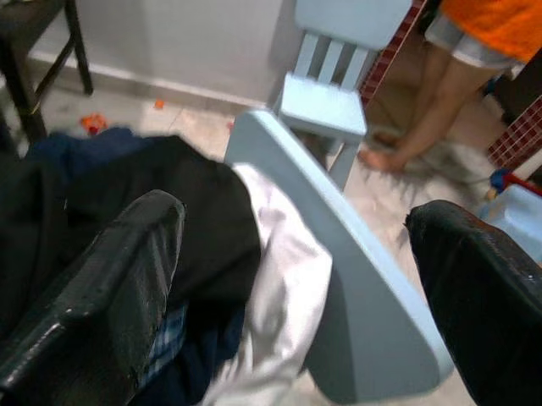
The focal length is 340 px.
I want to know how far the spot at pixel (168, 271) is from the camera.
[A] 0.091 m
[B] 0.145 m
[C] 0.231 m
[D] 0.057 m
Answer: [A] 0.091 m
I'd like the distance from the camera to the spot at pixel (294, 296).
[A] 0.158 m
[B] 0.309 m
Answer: [B] 0.309 m
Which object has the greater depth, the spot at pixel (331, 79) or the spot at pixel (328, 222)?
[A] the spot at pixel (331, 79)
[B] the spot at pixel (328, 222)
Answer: [A] the spot at pixel (331, 79)
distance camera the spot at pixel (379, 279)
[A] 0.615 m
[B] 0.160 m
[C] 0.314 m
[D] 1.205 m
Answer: [C] 0.314 m
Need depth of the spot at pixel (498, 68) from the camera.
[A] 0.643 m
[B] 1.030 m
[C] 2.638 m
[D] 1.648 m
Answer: [B] 1.030 m
